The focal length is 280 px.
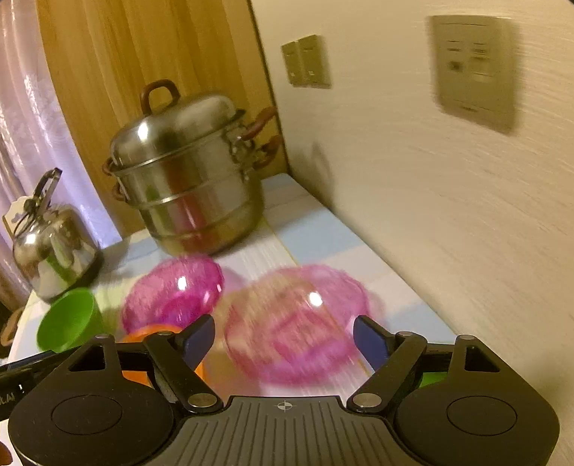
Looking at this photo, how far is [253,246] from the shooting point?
527 millimetres

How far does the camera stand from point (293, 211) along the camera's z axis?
1.965 ft

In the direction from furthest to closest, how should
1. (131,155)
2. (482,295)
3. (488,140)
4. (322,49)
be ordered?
(131,155) > (322,49) > (482,295) > (488,140)

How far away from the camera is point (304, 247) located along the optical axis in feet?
1.62

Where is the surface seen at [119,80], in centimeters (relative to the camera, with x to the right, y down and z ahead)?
(-39.0, -36.8, 50.0)

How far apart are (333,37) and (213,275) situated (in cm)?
39.4

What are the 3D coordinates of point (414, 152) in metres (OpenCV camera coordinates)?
(0.142, -0.092, 0.282)

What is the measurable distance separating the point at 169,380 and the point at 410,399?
0.198 ft

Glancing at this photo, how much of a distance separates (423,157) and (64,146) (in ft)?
5.58

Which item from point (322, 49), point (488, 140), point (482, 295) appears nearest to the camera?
point (488, 140)

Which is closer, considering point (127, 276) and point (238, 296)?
point (238, 296)

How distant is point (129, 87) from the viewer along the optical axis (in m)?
0.52

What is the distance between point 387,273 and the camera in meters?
0.40

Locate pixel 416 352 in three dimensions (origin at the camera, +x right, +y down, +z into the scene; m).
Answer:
(0.041, 0.037, 0.076)

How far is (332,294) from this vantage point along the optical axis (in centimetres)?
36.0

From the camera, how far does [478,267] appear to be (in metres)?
0.24

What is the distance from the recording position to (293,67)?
1.560 feet

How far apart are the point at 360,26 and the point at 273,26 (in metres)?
0.32

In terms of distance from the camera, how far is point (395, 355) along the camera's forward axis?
0.07 meters

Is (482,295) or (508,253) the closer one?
(508,253)

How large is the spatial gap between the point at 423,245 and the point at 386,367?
0.969 feet

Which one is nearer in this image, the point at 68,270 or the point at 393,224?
the point at 393,224

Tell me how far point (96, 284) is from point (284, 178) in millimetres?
553
